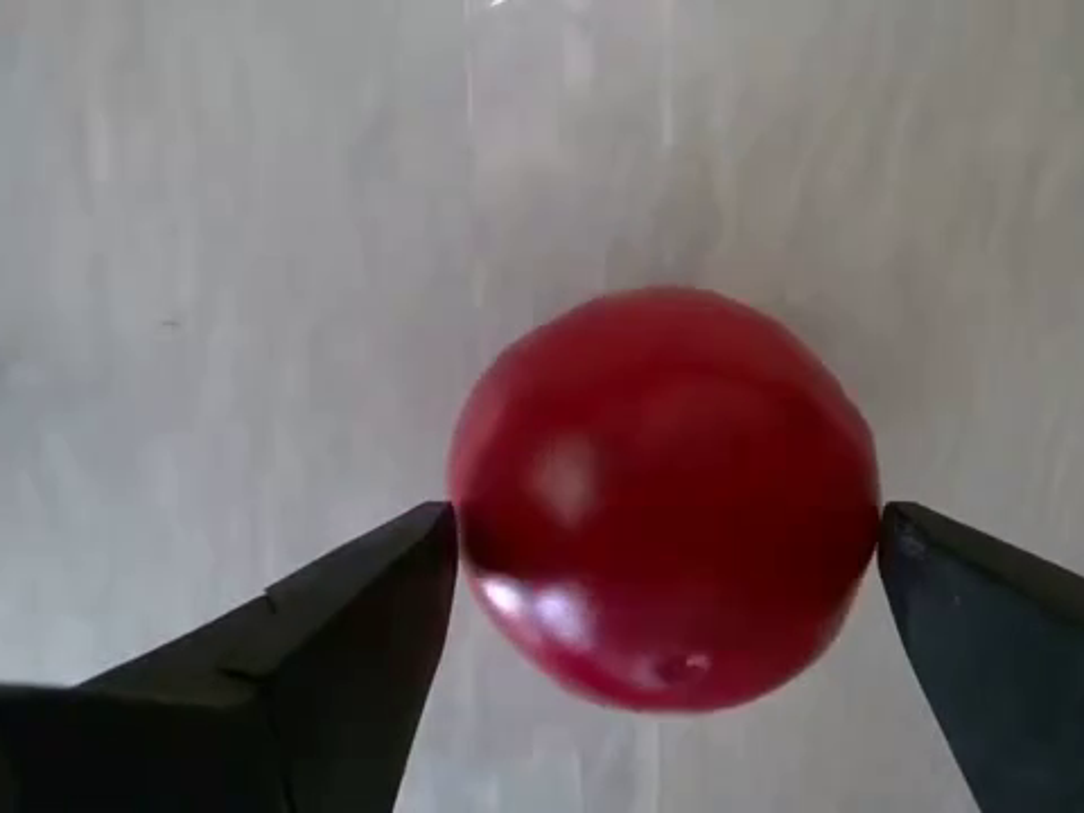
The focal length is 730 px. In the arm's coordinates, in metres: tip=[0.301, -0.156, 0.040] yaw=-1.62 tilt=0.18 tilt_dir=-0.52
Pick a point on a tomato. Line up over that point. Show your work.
Tomato: at (662, 459)
Where the gripper would land: (677, 540)
Error right in the picture ≈ -0.004 m
Error up in the picture ≈ 0.016 m
Picture right, in the arm's axes = (cos(yaw), sin(yaw)) = (cos(-1.62), sin(-1.62)) = (-0.049, -0.999)
Picture up, in the arm's axes = (-sin(yaw), cos(yaw)) = (0.999, -0.049)
Move = error right · picture right + error up · picture up = -0.004 · (-0.049, -0.999) + 0.016 · (0.999, -0.049) = (0.016, 0.003) m
Target = tip + move = (0.301, -0.156) + (0.016, 0.003) = (0.317, -0.153) m
Distance to move = √(0.016² + 0.003²) = 0.016 m
Lined up before moving (within 0.02 m)? 0.016 < 0.02, so yes
